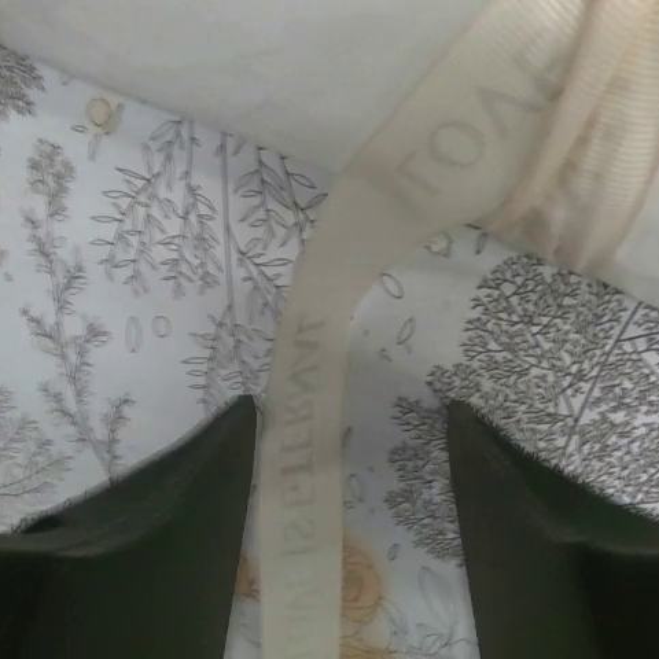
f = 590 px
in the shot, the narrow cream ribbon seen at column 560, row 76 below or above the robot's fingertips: Above.
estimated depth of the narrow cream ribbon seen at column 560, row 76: 9.9 cm.
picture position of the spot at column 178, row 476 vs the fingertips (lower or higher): Lower.
